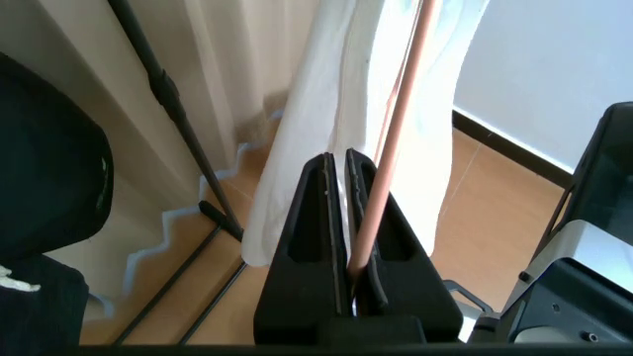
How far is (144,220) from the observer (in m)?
1.02

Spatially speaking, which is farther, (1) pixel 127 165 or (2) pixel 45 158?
(1) pixel 127 165

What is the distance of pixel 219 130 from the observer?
1054 millimetres

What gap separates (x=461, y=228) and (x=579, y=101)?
0.58 meters

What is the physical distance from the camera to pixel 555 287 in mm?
331

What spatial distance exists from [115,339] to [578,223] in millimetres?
1225

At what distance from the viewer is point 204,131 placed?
98.5 cm

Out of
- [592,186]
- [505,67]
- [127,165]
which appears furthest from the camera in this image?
[505,67]

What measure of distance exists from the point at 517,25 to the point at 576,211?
0.89 meters

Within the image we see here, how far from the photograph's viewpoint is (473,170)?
135.6 cm

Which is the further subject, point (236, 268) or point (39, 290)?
point (236, 268)

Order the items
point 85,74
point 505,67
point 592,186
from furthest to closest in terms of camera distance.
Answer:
point 505,67 > point 85,74 > point 592,186

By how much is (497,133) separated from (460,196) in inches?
12.19

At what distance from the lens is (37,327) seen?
404mm

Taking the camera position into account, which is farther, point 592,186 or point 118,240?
point 118,240

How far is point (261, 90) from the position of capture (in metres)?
1.14

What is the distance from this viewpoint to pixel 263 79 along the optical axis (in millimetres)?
1094

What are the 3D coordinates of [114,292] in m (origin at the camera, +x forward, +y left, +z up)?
(1.049, 0.659, -0.378)

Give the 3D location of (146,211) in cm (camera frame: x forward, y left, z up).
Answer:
(100.9, 52.8, -10.5)

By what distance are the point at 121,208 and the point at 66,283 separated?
0.45m

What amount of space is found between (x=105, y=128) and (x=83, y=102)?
0.268 feet

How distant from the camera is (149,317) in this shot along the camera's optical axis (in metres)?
1.05

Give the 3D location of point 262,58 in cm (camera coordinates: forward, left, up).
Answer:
(100.8, 16.1, 37.5)
